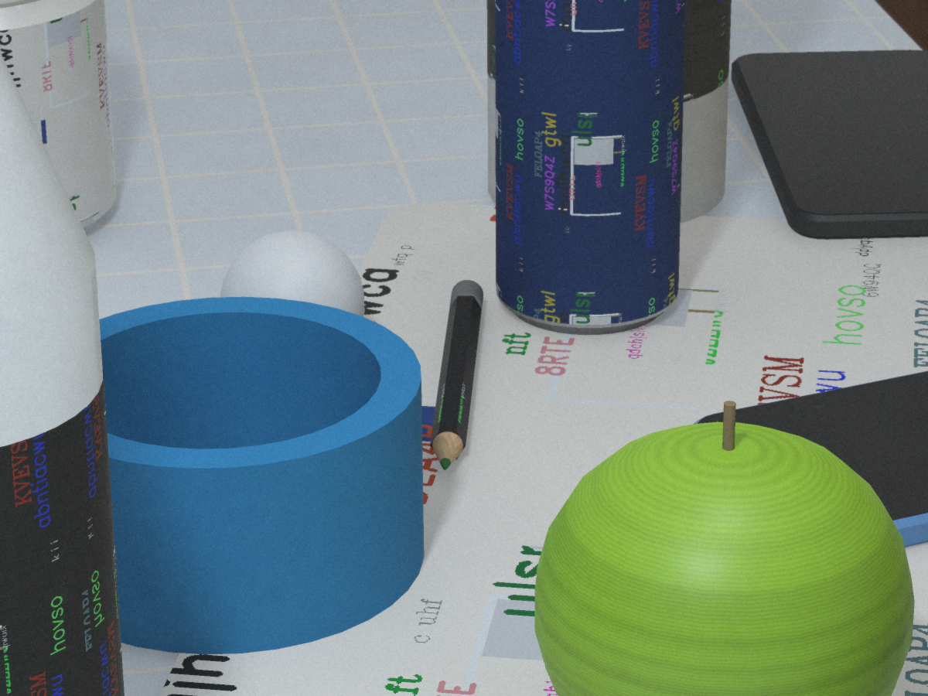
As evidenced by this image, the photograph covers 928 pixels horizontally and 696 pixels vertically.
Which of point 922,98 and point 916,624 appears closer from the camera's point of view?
point 916,624

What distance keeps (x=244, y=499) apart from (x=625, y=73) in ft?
0.656

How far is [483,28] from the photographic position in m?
1.080

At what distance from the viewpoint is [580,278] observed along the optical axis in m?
0.813

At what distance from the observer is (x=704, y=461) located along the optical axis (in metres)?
0.591

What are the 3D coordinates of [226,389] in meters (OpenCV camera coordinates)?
(-0.060, 0.010, 0.731)

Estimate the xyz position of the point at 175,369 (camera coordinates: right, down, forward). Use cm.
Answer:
(-7.2, 0.5, 72.5)

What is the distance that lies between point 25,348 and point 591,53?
314 mm

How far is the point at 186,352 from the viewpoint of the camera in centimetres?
72.5

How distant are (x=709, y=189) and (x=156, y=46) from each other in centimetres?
25.4

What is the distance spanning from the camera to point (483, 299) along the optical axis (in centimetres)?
84.7

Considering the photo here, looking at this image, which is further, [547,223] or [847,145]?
[847,145]

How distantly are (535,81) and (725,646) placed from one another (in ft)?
0.854

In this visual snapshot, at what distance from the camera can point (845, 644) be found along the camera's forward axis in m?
0.578

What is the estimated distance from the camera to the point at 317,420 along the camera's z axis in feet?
2.389

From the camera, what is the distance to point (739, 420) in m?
0.755

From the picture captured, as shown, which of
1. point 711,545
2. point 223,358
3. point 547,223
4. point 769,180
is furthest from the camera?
point 769,180
